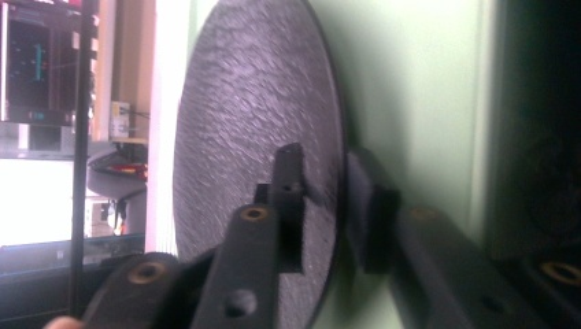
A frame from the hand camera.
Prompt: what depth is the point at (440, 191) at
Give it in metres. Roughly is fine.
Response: about 0.09 m

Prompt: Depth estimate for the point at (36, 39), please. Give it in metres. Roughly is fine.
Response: about 1.49 m

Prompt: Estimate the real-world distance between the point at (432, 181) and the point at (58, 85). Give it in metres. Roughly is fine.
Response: about 1.98 m

